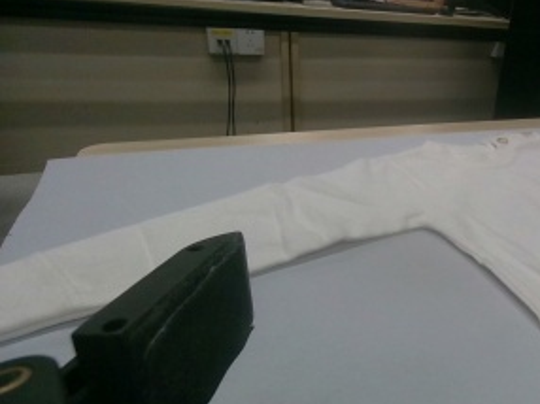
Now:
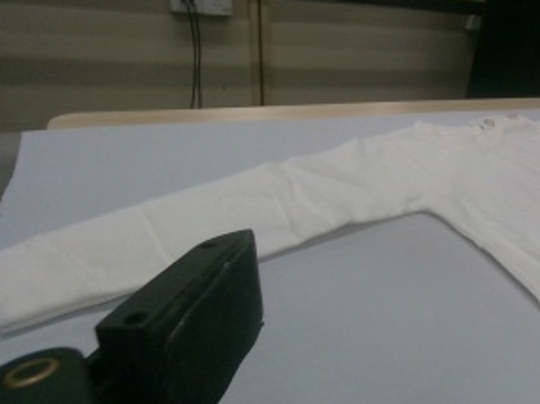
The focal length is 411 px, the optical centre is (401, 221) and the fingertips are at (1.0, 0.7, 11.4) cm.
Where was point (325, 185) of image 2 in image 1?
[325, 203]
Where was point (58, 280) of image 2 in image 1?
[47, 294]
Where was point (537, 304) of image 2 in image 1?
[537, 322]
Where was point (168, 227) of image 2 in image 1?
[163, 244]
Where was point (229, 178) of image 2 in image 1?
[231, 197]
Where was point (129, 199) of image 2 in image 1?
[131, 218]
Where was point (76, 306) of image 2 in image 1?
[59, 319]
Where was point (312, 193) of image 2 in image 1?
[310, 211]
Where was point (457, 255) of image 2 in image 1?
[455, 272]
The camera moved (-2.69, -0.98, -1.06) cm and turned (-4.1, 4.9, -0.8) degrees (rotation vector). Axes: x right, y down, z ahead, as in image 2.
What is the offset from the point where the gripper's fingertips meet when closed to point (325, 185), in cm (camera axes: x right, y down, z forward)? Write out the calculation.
In image 1: (325, 203)
Lens distortion: small
Corrected for the turn = (325, 203) rotated by (4.1, -4.9, 0.8) degrees = (288, 171)
Disparity in x = 288 - 325 = -37 px
Pixels from centre = 288 - 401 = -113 px
Depth = (focal length * move right - pixels from centre * move ahead) / disparity = (411 * (-2.69) - (-113) * (-1.06)) / (-37) = (-1105.59 - 119.78) / (-37) = -1225.37 / (-37) = 33.1 cm
Right of the camera = (x - centre x) * depth / focal length = (325 - 401) * 33.1 / 411 = -6.1 cm
Down from the camera = (y - centre y) * depth / focal length = (185 - 221) * 33.1 / 411 = -2.9 cm
From the fingertips = (right, down, depth) - fingertips = (-6.1, -2.9, 33.1) - (1.0, 0.7, 11.4) = (-7.1, -3.6, 21.7) cm
Between the fingers? no
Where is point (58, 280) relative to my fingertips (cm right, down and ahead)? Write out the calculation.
In image 1: (47, 294)
Lens distortion: small
Corrected for the turn = (47, 294) rotated by (4.1, -4.9, 0.8) degrees = (-16, 263)
Disparity in x = -16 - 58 = -74 px
Pixels from centre = -16 - 401 = -417 px
Depth = (focal length * move right - pixels from centre * move ahead) / disparity = (411 * (-2.69) - (-417) * (-1.06)) / (-74) = (-1105.59 - 442.02) / (-74) = -1547.61 / (-74) = 20.9 cm
Right of the camera: about -17.6 cm
Down from the camera: about 3.1 cm
From the fingertips = (right, down, depth) - fingertips = (-17.6, 3.1, 20.9) - (1.0, 0.7, 11.4) = (-18.6, 2.4, 9.5) cm
Between the fingers? no
